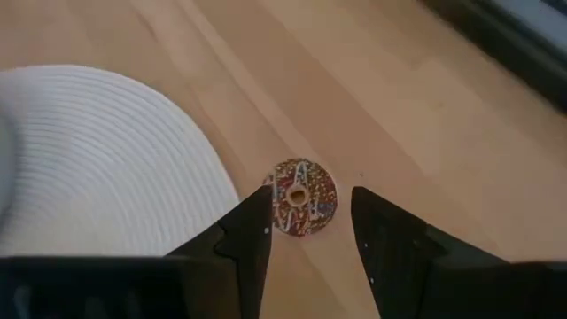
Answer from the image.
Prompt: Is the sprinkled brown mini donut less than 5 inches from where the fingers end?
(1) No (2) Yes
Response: (2)

